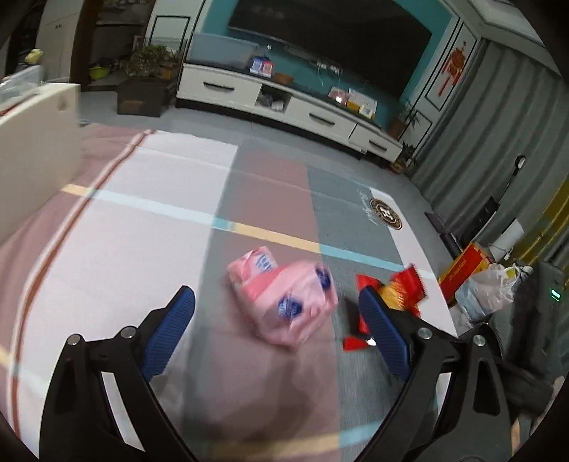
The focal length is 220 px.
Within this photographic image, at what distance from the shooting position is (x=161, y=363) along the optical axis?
6.7cm

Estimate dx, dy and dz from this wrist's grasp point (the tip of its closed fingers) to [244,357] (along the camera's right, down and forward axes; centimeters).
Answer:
(-2.3, 6.1, 1.2)

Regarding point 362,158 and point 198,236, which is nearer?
point 198,236

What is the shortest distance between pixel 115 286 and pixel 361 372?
0.23 metres

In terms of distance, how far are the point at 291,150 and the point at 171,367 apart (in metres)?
1.49

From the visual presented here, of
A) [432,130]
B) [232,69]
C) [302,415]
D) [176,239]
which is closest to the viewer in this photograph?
[302,415]

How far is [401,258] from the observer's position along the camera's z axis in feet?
0.99

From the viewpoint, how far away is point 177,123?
48.01 inches

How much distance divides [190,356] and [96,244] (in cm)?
13.1

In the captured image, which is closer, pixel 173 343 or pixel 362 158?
pixel 173 343

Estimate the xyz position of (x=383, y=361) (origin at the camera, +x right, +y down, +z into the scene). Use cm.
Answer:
(10.9, 13.5, 17.3)

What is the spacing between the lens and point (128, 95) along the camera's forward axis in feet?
3.40

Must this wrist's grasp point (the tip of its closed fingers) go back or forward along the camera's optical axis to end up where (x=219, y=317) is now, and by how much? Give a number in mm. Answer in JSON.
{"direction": "forward", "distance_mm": 28}

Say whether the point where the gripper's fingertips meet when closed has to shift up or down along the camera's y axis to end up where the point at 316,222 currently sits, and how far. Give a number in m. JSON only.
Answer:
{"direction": "up", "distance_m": 0.044}

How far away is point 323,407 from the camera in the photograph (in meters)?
0.13

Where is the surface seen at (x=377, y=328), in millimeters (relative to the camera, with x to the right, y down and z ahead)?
(47, 45, 85)

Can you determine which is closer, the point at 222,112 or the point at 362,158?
the point at 222,112

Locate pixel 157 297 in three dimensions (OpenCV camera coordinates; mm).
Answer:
(-93, 54, 148)

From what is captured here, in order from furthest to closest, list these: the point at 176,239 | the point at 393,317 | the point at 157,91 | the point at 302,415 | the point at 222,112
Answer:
the point at 222,112 → the point at 157,91 → the point at 176,239 → the point at 302,415 → the point at 393,317

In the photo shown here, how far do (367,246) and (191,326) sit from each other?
0.801 feet

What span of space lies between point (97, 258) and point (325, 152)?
5.691 ft

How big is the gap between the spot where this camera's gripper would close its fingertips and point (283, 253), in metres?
0.10

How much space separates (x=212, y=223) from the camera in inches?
8.62

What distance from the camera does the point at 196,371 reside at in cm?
12.2

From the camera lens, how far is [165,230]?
19.2 centimetres

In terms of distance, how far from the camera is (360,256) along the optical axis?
10.54 inches

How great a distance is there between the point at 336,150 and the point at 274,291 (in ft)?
6.20
